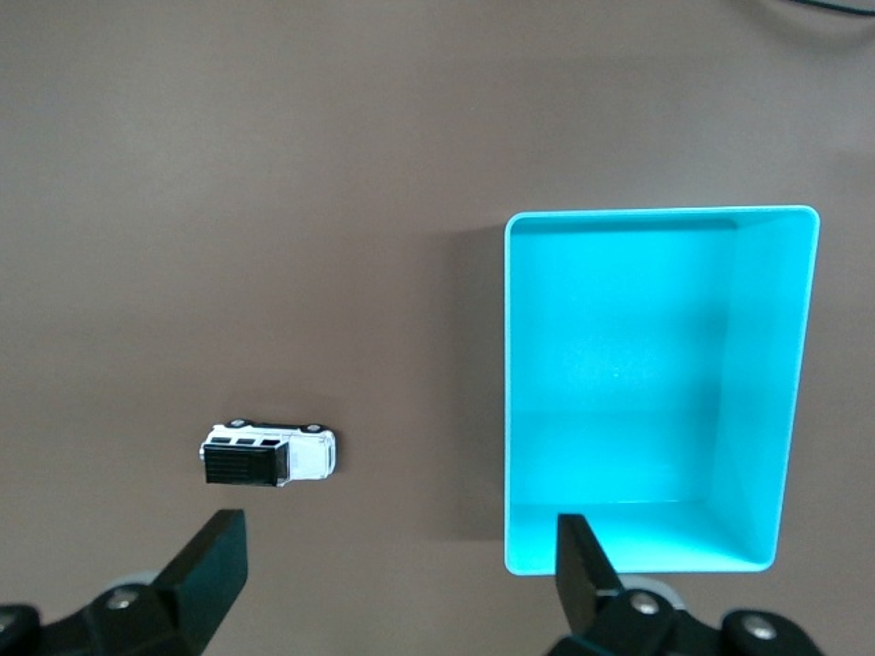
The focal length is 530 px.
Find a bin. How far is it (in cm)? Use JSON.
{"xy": [656, 397], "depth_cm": 53.8}
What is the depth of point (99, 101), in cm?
48.4
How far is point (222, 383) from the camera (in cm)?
54.5
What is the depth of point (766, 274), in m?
0.46
